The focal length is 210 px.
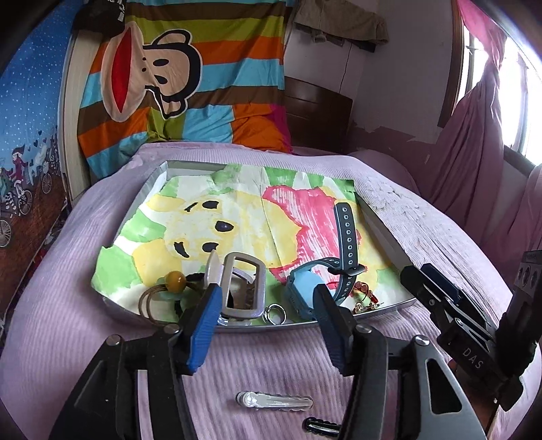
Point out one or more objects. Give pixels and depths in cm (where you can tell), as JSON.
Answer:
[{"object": "pale hair clip", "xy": [274, 401], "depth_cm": 11.5}, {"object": "small silver ring", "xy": [276, 313]}, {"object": "blue watch", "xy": [305, 294], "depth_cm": 18.2}, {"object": "lilac bedspread", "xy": [85, 271]}, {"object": "tray", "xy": [389, 245], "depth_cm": 28.6}, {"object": "amber bead", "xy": [174, 280], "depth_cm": 14.9}]

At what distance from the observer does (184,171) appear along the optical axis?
0.974 feet

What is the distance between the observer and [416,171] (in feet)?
3.086

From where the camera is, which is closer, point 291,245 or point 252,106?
point 291,245

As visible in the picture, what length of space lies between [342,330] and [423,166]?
125.1cm

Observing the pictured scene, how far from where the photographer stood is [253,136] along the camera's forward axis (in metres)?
1.050

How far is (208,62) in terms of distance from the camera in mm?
932

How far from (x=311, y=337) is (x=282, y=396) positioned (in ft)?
0.196

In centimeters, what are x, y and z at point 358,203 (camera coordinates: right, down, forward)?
(17.0, -6.1, 36.0)

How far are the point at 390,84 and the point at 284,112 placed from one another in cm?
85.9

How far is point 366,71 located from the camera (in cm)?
120.3

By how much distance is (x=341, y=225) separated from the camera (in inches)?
5.74

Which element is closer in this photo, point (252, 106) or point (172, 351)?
point (172, 351)

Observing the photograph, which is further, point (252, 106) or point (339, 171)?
point (252, 106)

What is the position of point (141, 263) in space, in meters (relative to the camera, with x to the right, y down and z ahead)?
(-0.117, 0.026, 0.168)

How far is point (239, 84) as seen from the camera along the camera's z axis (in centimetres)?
102.5

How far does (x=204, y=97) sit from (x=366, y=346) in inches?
52.37

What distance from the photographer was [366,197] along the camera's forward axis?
389mm
